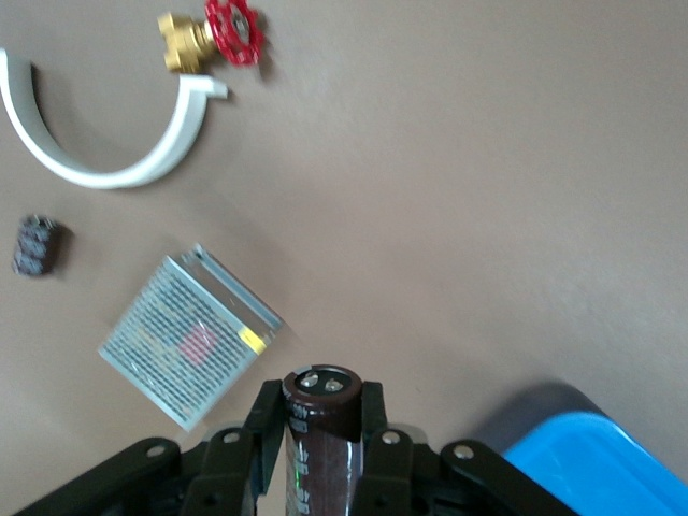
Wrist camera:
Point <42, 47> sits 13.3 inches from the camera.
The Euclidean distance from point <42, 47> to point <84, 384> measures 11.7 inches.
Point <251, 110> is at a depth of 12.6 inches.
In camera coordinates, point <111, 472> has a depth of 4.0 inches.
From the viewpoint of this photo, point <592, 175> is 11.4 inches away.
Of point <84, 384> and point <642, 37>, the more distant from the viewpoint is point <84, 384>.
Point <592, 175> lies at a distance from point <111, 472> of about 12.5 inches.
